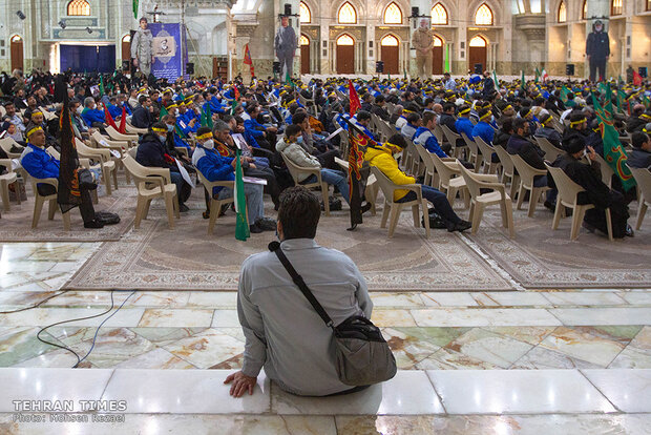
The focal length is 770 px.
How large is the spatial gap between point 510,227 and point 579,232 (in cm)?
74

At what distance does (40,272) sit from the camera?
6320 mm

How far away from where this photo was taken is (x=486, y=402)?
3621 millimetres

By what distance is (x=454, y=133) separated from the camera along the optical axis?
39.5ft

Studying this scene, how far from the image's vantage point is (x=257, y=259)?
11.0 feet

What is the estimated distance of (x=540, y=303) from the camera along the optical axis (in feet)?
18.3

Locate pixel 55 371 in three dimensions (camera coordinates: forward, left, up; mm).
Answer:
(3932, 1379, -784)

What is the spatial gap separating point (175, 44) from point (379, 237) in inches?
713

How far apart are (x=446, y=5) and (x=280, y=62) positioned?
12069 millimetres

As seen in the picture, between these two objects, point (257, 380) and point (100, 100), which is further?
point (100, 100)

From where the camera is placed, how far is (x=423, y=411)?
3545 millimetres

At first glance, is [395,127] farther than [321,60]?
No

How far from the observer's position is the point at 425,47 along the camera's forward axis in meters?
38.3

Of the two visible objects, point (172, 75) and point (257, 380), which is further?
point (172, 75)

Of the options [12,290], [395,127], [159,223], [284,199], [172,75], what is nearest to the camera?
[284,199]

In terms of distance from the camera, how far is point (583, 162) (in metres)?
7.97

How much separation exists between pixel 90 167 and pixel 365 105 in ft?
27.9

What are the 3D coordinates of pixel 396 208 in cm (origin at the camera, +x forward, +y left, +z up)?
(761, -70, 9)

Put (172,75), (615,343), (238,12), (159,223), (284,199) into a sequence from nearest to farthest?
(284,199), (615,343), (159,223), (172,75), (238,12)

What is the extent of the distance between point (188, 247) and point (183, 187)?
2.14 meters

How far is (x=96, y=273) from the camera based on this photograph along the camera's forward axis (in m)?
6.27

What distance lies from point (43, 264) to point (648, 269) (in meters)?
5.10

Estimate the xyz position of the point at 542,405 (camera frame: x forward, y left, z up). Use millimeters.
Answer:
(3602, -1013, -875)
